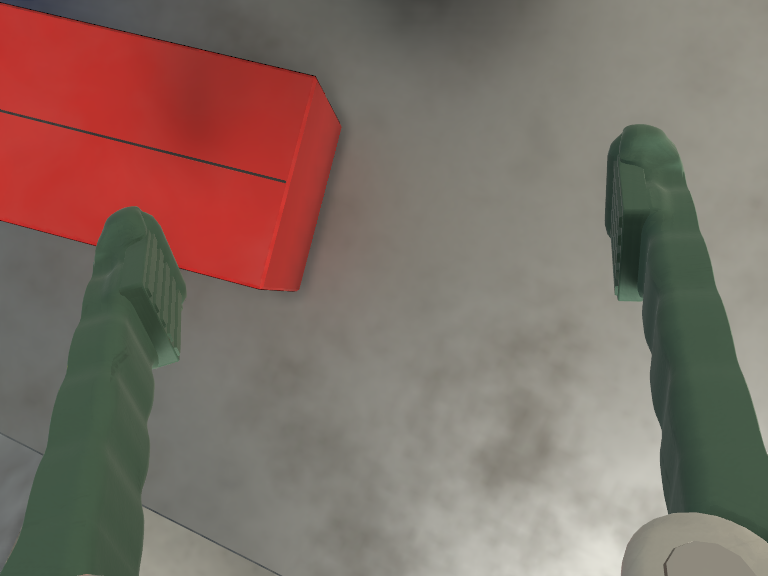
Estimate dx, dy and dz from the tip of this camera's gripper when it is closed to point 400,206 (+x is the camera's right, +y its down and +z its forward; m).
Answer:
(0.009, -0.021, 0.137)

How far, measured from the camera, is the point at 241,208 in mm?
248

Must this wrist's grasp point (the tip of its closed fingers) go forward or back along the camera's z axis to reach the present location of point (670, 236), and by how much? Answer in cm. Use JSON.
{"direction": "back", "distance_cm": 5.1}

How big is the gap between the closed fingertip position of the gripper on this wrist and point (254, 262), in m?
0.09

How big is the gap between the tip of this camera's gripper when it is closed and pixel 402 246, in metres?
0.14

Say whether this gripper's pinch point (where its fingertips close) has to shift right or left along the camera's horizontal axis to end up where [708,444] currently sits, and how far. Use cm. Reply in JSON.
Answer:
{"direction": "right", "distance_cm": 4.5}

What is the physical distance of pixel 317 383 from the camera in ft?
1.03

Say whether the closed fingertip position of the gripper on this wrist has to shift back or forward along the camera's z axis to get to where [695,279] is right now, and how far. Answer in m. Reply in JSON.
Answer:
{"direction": "back", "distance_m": 0.063}

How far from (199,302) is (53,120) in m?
0.11

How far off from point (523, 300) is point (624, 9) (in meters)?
0.16

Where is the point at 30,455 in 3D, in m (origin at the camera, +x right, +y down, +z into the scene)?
(-0.665, 0.315, 1.135)

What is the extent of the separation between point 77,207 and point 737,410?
0.25 metres

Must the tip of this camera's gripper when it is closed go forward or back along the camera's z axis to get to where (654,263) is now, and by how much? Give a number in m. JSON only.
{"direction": "back", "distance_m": 0.056}

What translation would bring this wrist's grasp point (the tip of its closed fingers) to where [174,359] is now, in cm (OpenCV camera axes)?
(-5.3, 3.9, -2.0)

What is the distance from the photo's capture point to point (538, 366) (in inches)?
12.03

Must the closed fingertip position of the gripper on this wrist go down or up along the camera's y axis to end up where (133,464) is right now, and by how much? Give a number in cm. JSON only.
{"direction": "down", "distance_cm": 5.5}

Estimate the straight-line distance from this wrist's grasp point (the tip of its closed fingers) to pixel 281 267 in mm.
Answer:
103

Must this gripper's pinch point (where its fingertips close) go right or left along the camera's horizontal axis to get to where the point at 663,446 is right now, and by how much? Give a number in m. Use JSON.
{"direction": "right", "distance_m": 0.046}

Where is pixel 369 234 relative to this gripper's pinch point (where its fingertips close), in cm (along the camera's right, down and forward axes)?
(-0.7, -0.7, 13.8)

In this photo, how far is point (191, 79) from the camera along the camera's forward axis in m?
0.25
